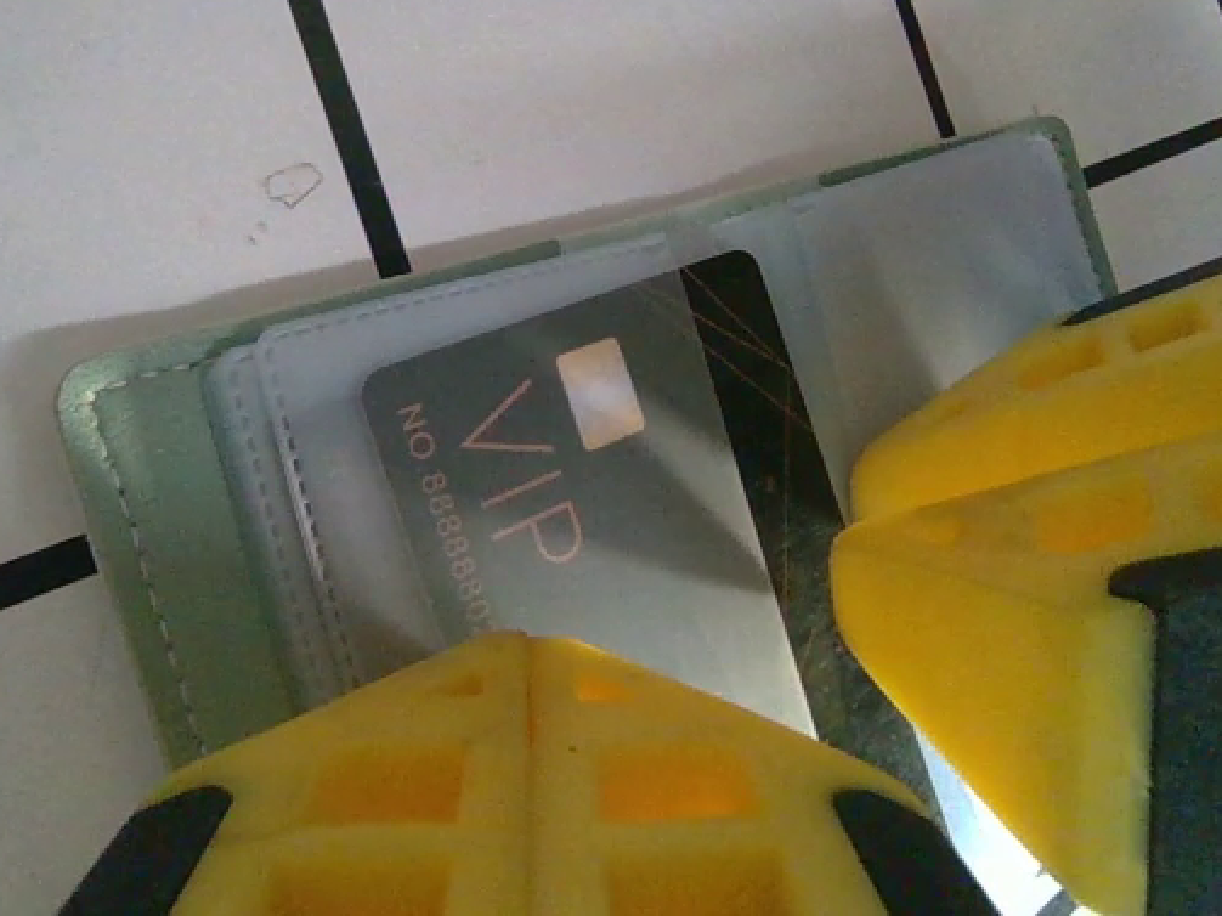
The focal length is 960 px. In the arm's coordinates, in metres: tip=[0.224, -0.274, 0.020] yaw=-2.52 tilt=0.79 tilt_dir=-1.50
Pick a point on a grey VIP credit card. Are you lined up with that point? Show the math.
Grey VIP credit card: at (630, 504)
Spot straight below the gripper: (460, 670)
Gap right in the picture ≈ 0.015 m
Gap up in the picture ≈ 0.019 m
Picture right, in the arm's axes = (cos(yaw), sin(yaw)) = (cos(-2.52), sin(-2.52)) = (-0.813, -0.582)
Picture up, in the arm's axes = (-sin(yaw), cos(yaw)) = (0.582, -0.813)
Move = gap right × picture right + gap up × picture up = 0.015 × (-0.813, -0.582) + 0.019 × (0.582, -0.813) = (-0.001, -0.024) m
Goal = tip + move = (0.224, -0.274) + (-0.001, -0.024) = (0.223, -0.298) m
Distance to move = √((-0.001)² + (-0.024)²) = 0.024 m
Lined up (within 0.02 m)? 0.024 ≥ 0.02, so no
